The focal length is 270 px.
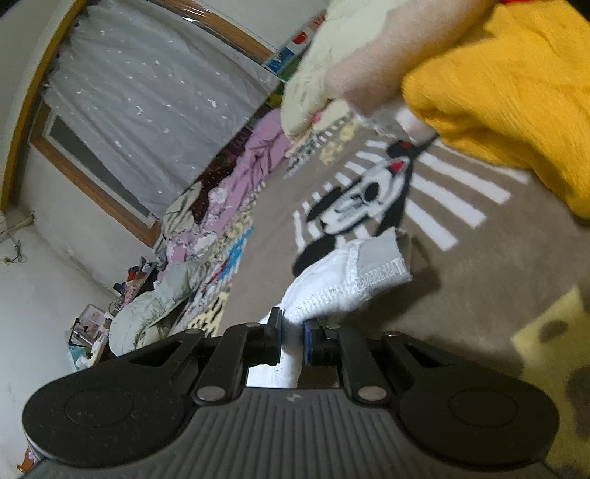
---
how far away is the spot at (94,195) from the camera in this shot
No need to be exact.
Roughly 5 feet.
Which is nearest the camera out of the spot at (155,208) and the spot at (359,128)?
I'd say the spot at (359,128).
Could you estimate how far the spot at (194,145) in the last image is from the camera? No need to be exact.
5 feet from the camera.
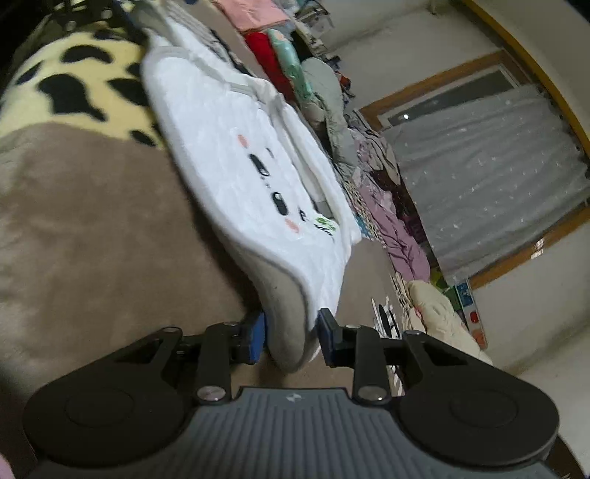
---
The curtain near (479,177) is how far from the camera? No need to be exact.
Roughly 5 feet from the viewpoint.
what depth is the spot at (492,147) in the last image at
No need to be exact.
5 feet from the camera.
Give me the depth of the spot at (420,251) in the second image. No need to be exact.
The spot at (420,251) in the second image sits about 5 feet away.
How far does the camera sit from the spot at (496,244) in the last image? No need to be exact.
5 feet.
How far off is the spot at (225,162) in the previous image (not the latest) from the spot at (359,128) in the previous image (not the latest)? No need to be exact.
The distance is about 4 feet.
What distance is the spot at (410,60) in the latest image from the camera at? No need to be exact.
The spot at (410,60) in the latest image sits about 5 feet away.
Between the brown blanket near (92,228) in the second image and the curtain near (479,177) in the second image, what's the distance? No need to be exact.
Around 6 feet.
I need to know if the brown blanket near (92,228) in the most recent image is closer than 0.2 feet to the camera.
No
